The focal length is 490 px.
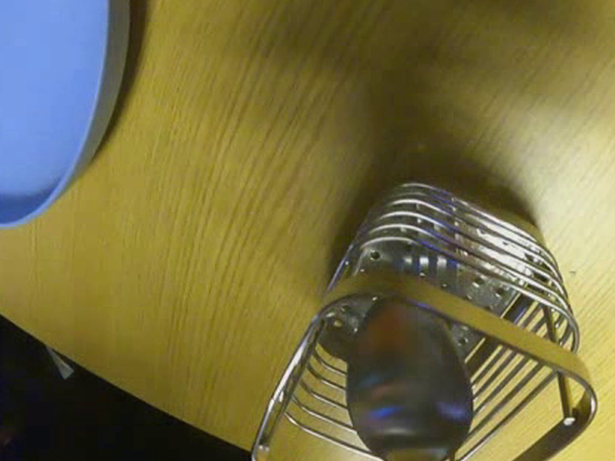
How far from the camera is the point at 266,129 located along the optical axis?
0.193m

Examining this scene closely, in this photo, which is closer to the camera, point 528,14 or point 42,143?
point 528,14

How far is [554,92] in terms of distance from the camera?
14.9 cm

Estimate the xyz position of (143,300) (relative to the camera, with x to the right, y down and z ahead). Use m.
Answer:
(-0.093, 0.041, 0.258)

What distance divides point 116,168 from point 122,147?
1.3 cm

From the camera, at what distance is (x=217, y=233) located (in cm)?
22.2

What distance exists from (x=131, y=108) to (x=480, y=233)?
0.165 metres

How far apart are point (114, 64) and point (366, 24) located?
0.344 ft

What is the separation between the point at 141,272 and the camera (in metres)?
0.250

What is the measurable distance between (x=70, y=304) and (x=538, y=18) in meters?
0.302

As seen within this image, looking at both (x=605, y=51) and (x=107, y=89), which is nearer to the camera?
(x=605, y=51)

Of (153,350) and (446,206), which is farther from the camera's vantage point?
(153,350)

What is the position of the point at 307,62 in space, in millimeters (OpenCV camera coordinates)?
(-3, -73, 176)

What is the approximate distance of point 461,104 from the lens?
163 millimetres

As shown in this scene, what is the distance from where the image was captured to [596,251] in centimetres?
16.6

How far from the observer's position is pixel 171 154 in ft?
0.697

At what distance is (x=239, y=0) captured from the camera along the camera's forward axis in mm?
174
